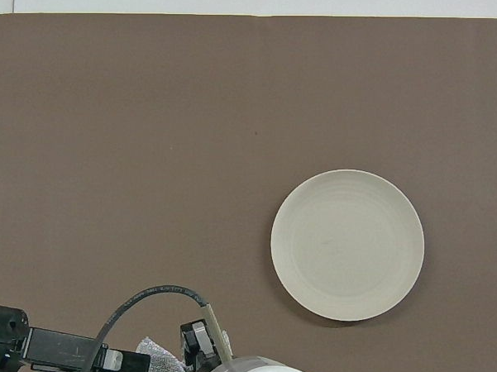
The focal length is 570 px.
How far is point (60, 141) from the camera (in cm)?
88.1
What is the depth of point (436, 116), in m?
0.882
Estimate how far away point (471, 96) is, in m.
0.886
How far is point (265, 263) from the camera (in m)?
0.850
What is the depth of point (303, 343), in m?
0.844
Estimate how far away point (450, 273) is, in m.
0.852
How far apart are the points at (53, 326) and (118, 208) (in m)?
0.202
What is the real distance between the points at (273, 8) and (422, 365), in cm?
60.3
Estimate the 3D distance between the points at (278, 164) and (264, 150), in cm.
3.0
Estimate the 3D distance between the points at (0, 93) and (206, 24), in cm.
34.0
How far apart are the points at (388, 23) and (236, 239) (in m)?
0.417
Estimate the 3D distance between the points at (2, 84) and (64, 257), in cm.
29.1
